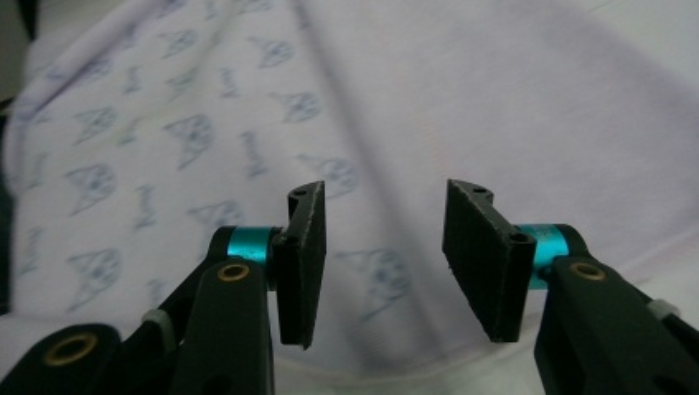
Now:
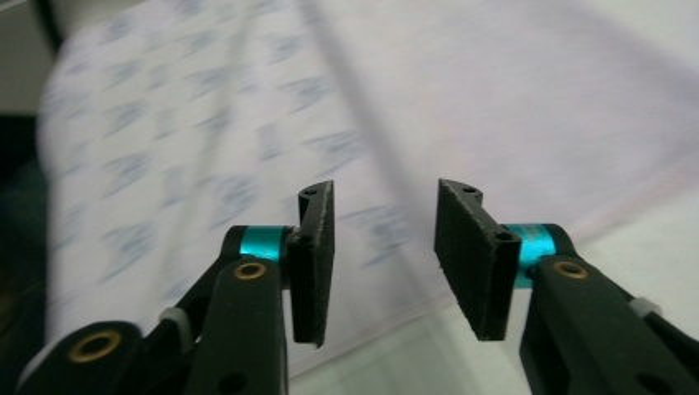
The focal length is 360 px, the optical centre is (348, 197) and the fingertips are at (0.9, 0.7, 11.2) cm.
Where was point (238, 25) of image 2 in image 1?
[223, 22]
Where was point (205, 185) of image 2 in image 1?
[183, 205]
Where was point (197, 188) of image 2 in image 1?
[174, 208]
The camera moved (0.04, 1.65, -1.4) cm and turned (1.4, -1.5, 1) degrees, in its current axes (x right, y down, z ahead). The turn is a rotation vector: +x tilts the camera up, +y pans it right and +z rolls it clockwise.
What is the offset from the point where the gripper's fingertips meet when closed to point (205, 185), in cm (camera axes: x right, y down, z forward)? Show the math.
Same point in image 1: (183, 205)
Lens distortion: small
With the camera's turn undone = (183, 205) rotated by (-1.4, 1.5, -1) degrees = (194, 216)
Disparity in y = 216 − 185 = 31 px
Pixels from centre = 216 − 197 = 19 px
Depth = (focal length × move down − pixels from centre × move ahead) / disparity = (360 × 1.65 − 19 × (-1.4)) / 31 = (594 − (-26.6)) / 31 = 620.6 / 31 = 20.0 cm
Right of the camera = (x − centre x) × depth / focal length = (205 − 348) × 20.0 / 360 = -7.9 cm
Down from the camera = (y − centre y) × depth / focal length = (185 − 197) × 20.0 / 360 = -0.7 cm
From the fingertips = (right, down, depth) − fingertips = (-7.9, -0.7, 20.0) − (0.9, 0.7, 11.2) = (-8.8, -1.4, 8.8) cm
Between the fingers? no
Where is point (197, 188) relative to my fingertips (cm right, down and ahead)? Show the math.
Same point in image 1: (174, 208)
Lens distortion: small
With the camera's turn undone = (174, 208) rotated by (-1.4, 1.5, -1) degrees = (186, 220)
Disparity in y = 220 − 188 = 32 px
Pixels from centre = 220 − 197 = 23 px
Depth = (focal length × move down − pixels from centre × move ahead) / disparity = (360 × 1.65 − 23 × (-1.4)) / 32 = (594 − (-32.2)) / 32 = 626.2 / 32 = 19.6 cm
Right of the camera = (x − centre x) × depth / focal length = (197 − 348) × 19.6 / 360 = -8.2 cm
Down from the camera = (y − centre y) × depth / focal length = (188 − 197) × 19.6 / 360 = -0.5 cm
From the fingertips = (right, down, depth) − fingertips = (-8.2, -0.5, 19.6) − (0.9, 0.7, 11.2) = (-9.1, -1.2, 8.4) cm
Between the fingers? no
